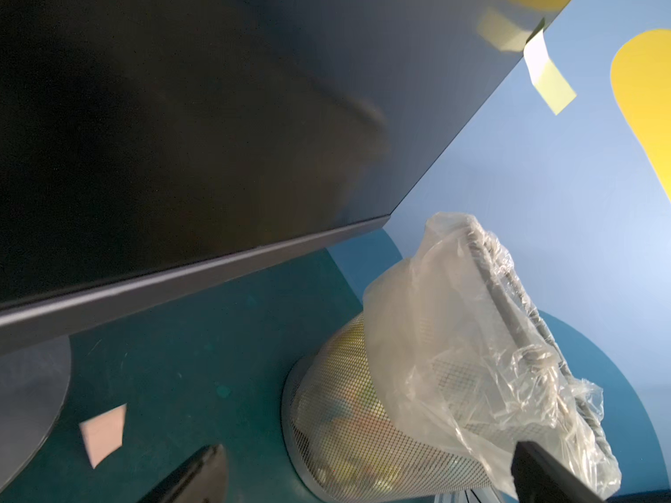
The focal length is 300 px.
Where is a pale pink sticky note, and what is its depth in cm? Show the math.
Pixel: (102, 430)
Edges: (100, 415), (115, 449)
Size in the image = sqrt((115 - 100)**2 + (449 - 415)**2) = 37 px
True size ~ 2.6 cm
Distance from the camera = focal length * true size / size in the image = 300 * 2.6 / 37 = 21.1 cm
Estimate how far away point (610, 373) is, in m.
0.528
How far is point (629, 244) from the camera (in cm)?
47.1
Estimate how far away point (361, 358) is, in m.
0.274
